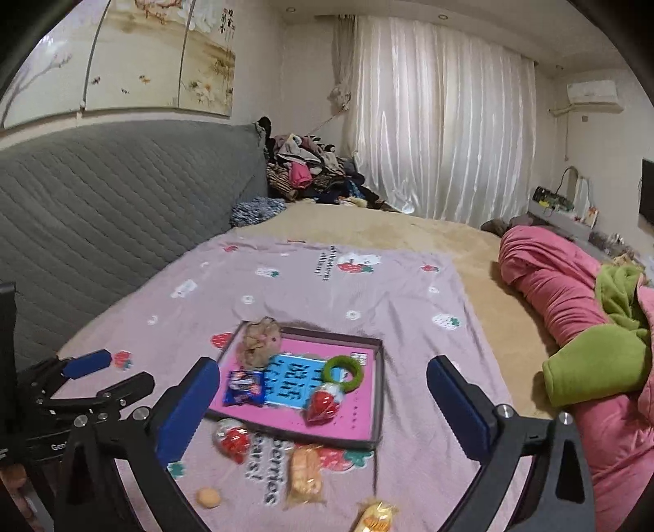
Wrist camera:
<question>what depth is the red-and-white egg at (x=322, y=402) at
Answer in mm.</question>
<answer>Roughly 350 millimeters from the viewpoint.</answer>
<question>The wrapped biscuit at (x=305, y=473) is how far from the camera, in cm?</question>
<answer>Maybe 26.4 centimeters.</answer>
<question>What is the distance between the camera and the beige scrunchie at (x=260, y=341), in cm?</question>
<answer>Approximately 46.8 centimeters.</answer>
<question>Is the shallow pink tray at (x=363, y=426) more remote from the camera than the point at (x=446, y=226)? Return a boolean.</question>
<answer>false</answer>
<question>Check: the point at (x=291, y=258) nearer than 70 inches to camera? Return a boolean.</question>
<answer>true</answer>
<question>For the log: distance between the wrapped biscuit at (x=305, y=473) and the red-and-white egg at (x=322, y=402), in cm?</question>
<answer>About 11.4 centimeters.</answer>
